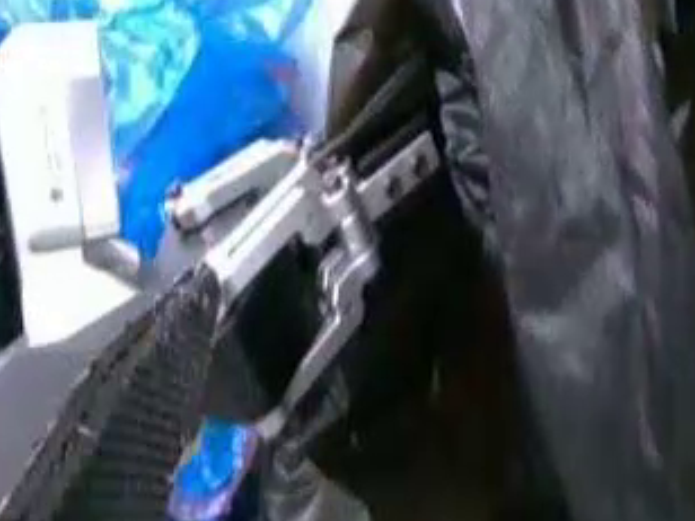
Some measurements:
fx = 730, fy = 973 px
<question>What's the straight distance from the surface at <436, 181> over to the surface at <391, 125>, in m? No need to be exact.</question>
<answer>0.02</answer>
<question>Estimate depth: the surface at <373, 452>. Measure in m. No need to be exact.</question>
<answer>0.24</answer>
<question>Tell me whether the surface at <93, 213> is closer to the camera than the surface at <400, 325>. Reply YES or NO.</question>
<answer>YES.</answer>
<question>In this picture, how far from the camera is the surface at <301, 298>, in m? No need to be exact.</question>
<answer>0.22</answer>
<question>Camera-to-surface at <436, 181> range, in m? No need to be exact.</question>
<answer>0.23</answer>
